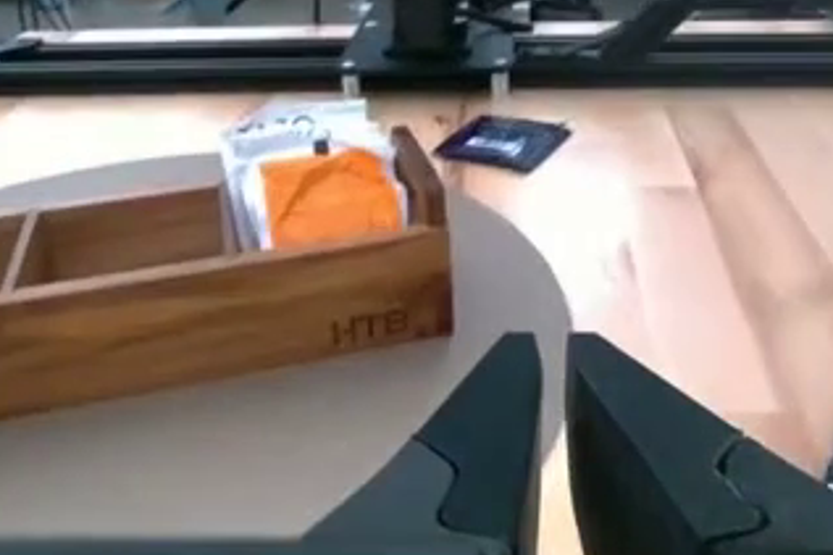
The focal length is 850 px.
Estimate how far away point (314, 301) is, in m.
0.324
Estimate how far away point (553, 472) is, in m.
0.281
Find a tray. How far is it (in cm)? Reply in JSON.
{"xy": [11, 314], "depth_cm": 29.1}
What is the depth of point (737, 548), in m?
0.057
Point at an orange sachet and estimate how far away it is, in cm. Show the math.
Pixel: (332, 195)
Endpoints: (267, 205), (395, 189)
Size in pixels = sqrt((395 - 267)^2 + (205 - 189)^2) = 129 px
Real size ≈ 5.2 cm
Depth = focal length * real size / size in pixels = 850 * 5.2 / 129 = 34.3 cm
